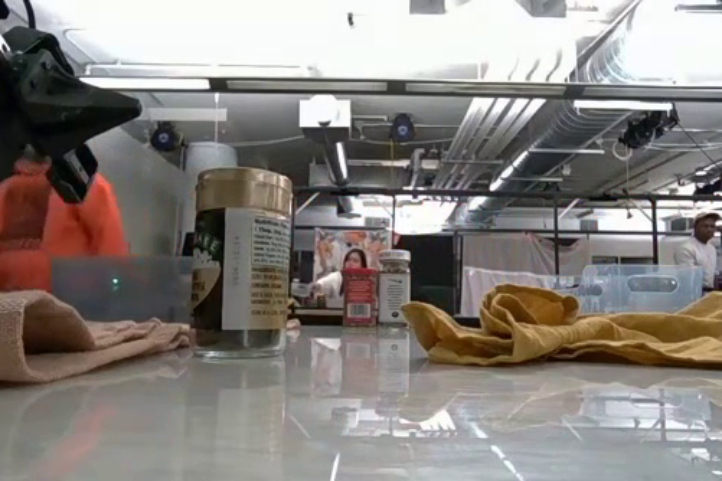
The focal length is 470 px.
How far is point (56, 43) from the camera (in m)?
0.41
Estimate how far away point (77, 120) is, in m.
0.38
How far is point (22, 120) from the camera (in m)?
0.37
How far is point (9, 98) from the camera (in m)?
0.36
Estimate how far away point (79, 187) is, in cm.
44.5
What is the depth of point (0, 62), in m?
0.35
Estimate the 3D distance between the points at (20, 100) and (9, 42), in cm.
9.0
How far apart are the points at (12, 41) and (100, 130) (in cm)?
10.9
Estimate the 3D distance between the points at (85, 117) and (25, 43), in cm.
9.3
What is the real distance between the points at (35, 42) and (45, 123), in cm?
7.5
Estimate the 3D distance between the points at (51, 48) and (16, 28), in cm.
2.8
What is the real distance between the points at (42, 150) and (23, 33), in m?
0.10
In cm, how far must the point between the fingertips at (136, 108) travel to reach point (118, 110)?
1.4
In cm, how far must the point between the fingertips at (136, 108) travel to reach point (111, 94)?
2.0
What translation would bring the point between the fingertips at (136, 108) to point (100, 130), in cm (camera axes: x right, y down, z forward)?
-2.8, 1.9, -0.3
